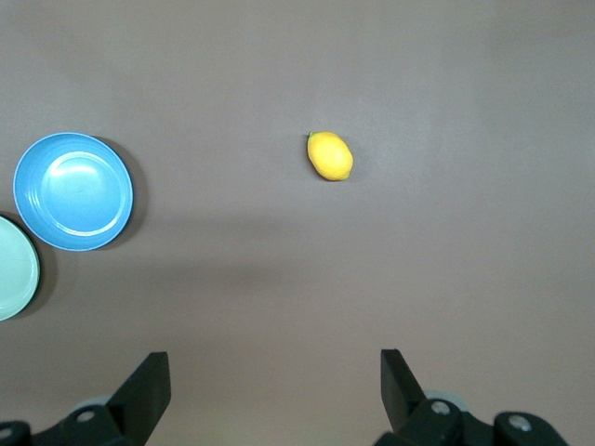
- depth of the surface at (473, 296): 63.3 centimeters
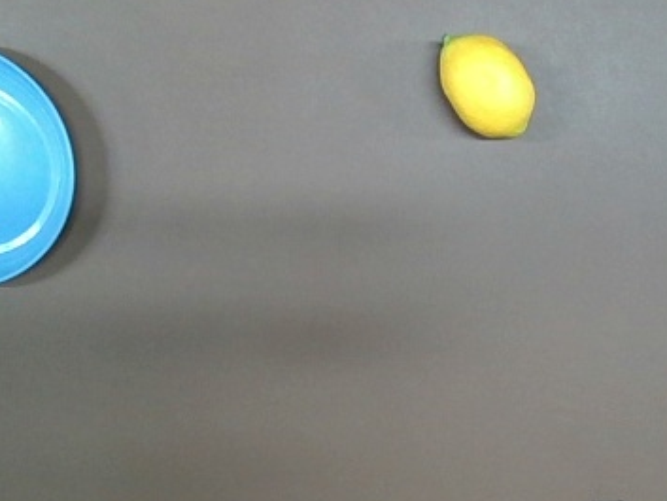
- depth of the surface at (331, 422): 63.5 centimeters
